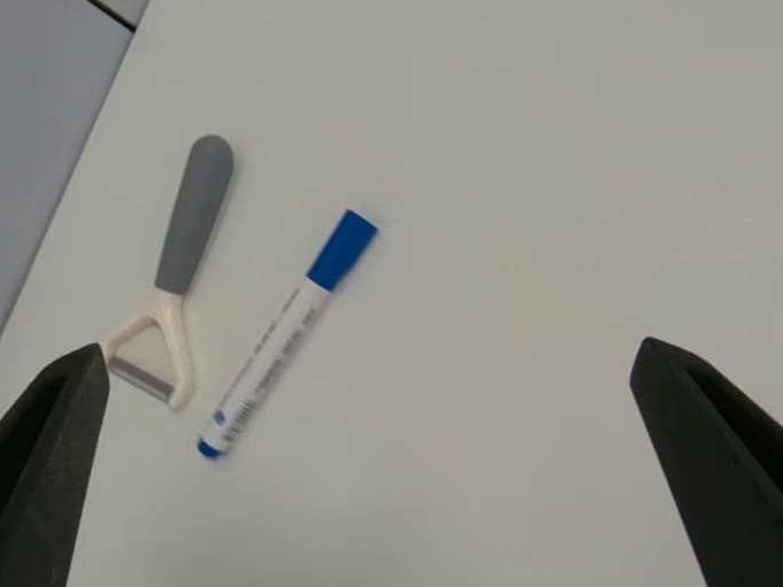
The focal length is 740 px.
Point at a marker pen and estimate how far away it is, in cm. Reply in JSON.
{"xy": [288, 331], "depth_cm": 37.1}
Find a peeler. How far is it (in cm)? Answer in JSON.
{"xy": [175, 280], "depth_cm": 40.4}
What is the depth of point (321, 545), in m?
0.373
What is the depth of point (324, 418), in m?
0.375
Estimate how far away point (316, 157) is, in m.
0.381
